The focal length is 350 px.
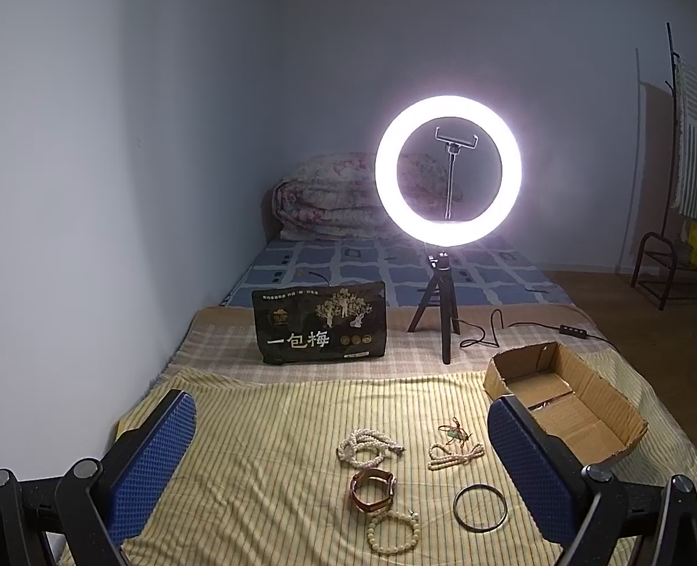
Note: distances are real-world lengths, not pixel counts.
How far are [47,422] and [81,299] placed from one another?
18.4 cm

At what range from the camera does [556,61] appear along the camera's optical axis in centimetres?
145.9

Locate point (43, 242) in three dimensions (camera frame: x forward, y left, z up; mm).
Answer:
(320, 382, 55)

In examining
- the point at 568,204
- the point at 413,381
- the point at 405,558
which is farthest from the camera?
the point at 568,204

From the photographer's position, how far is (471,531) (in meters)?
0.325

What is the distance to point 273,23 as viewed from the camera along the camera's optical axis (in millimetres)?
1280

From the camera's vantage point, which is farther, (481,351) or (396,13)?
(396,13)

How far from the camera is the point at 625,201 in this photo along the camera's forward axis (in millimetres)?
1762

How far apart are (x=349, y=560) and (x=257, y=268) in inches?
38.60

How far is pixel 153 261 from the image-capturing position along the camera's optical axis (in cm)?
60.2

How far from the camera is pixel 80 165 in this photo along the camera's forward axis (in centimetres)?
37.8

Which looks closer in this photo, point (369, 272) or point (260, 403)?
point (260, 403)

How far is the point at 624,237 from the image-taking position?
6.089 feet

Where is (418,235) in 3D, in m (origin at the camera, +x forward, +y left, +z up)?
(0.611, -0.122, 0.084)

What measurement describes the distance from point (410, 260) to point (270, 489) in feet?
3.097

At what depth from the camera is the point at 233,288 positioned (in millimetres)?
1035

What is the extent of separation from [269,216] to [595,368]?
4.212ft

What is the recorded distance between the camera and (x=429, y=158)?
53.25 inches

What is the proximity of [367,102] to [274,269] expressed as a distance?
3.403ft

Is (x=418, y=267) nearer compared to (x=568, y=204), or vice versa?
(x=418, y=267)

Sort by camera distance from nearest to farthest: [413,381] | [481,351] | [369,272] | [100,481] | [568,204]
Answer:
1. [100,481]
2. [413,381]
3. [481,351]
4. [369,272]
5. [568,204]

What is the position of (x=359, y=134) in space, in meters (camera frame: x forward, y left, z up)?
(1.688, -0.060, 0.756)

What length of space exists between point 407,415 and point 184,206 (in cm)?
63.1
